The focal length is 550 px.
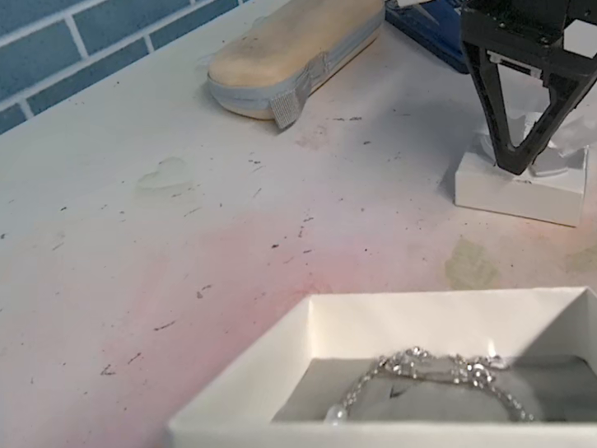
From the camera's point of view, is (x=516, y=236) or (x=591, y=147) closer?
(x=516, y=236)

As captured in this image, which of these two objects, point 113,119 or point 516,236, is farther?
point 113,119

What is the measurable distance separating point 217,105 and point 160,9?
0.179 m

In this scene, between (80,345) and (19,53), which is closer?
(80,345)

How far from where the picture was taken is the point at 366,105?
1.373ft

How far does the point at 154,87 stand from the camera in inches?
19.32

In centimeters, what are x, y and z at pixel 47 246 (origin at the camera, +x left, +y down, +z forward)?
(13.7, 1.1, 36.9)

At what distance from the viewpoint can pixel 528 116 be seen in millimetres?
277

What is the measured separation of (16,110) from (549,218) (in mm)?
429

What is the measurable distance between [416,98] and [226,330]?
22.2 centimetres

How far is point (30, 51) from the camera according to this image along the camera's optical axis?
50.8cm

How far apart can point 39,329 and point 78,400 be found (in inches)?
2.08

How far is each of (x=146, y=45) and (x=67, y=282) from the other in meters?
0.301

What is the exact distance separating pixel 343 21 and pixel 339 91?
5.3 centimetres

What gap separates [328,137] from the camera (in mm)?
395

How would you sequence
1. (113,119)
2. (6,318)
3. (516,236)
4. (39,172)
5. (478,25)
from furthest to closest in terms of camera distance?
(113,119), (39,172), (6,318), (516,236), (478,25)

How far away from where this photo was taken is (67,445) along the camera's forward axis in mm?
269

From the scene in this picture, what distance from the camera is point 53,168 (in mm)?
428

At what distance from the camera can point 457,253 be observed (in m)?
0.297

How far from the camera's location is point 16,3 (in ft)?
1.614

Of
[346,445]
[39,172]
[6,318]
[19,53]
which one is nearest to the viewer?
[346,445]

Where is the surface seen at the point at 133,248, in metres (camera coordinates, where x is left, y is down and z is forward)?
(0.087, 0.012, 0.351)

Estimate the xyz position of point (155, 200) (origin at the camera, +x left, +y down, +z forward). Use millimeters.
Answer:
(83, -14, 380)
